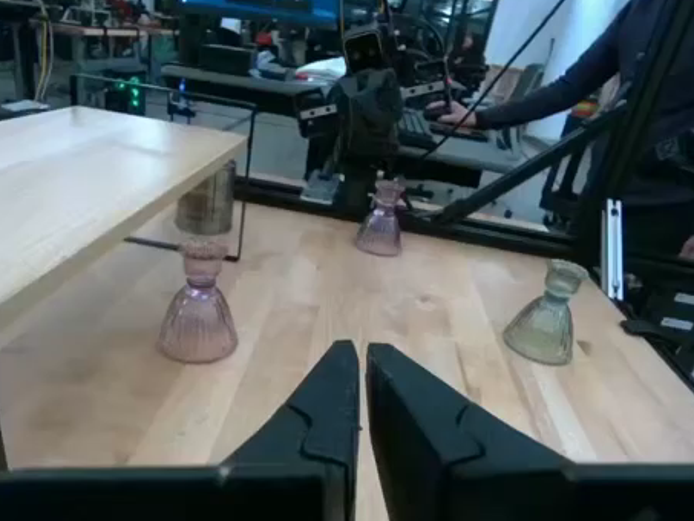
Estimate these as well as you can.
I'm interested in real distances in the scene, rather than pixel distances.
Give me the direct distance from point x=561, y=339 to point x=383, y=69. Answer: Roughly 348 millimetres
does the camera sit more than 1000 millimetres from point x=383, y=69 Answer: No
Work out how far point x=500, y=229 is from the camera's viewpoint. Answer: Roughly 817 millimetres
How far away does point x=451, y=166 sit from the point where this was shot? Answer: Roughly 1074 millimetres
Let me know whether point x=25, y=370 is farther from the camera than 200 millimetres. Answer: Yes
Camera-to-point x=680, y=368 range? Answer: Roughly 539 millimetres
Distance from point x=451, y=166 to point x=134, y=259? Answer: Roughly 733 millimetres
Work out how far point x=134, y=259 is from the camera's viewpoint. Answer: Roughly 535 millimetres
